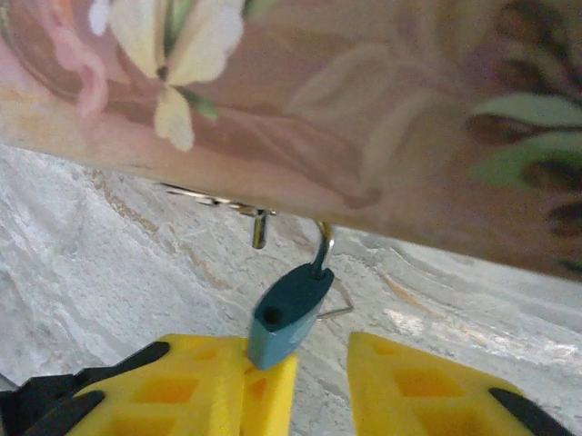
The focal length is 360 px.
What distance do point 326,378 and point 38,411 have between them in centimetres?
11.0

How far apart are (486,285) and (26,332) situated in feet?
1.214

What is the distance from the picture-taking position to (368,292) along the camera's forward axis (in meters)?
0.134

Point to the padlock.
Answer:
[291, 313]

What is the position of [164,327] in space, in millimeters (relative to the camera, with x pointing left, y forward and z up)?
(75, 206, -64)

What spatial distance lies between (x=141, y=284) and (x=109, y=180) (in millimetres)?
64

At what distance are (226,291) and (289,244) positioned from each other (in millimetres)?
46

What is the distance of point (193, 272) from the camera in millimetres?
183

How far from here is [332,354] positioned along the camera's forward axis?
0.148 m

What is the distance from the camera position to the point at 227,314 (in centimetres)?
17.6

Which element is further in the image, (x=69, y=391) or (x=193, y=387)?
(x=69, y=391)

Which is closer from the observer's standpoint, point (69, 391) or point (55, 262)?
point (69, 391)

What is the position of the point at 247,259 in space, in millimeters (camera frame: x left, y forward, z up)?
(20, 162, -19)

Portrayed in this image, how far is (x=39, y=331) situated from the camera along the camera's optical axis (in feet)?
0.983

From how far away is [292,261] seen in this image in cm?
14.9

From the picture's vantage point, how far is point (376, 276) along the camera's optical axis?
131 millimetres

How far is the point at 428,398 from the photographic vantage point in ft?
0.200

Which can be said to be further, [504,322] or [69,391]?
[69,391]
